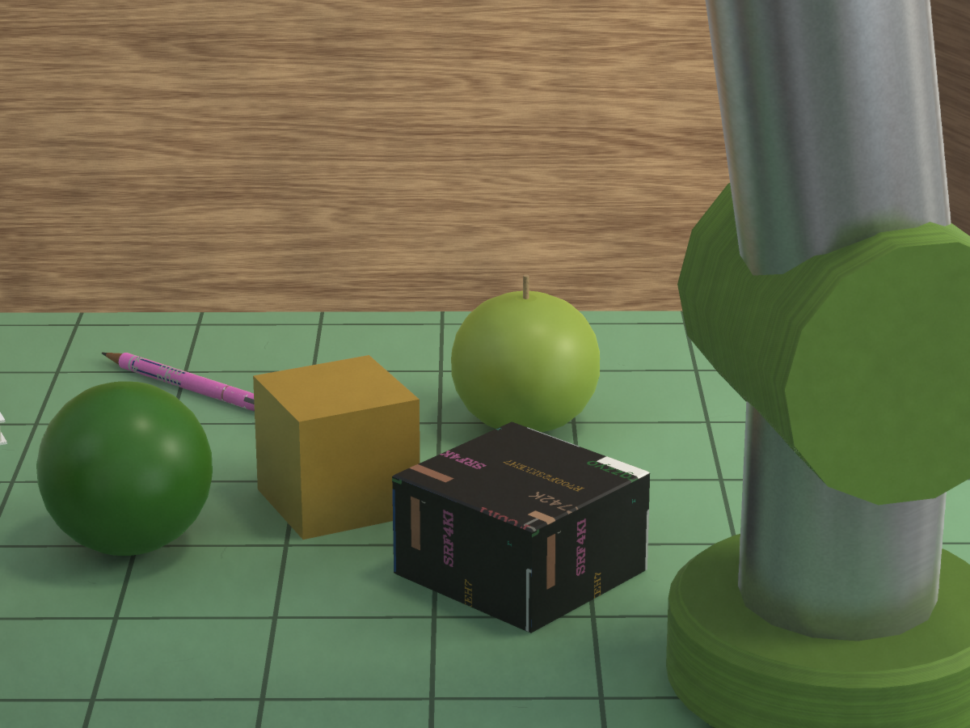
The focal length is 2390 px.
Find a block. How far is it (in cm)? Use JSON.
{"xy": [333, 443], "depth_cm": 92.4}
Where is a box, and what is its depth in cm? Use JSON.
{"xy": [520, 525], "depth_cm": 85.1}
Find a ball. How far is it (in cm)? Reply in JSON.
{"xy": [124, 468], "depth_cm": 88.3}
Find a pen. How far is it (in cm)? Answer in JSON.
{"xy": [183, 379], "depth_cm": 106.8}
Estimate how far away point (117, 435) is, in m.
0.89
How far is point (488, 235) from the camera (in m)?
1.46
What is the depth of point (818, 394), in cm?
73.1
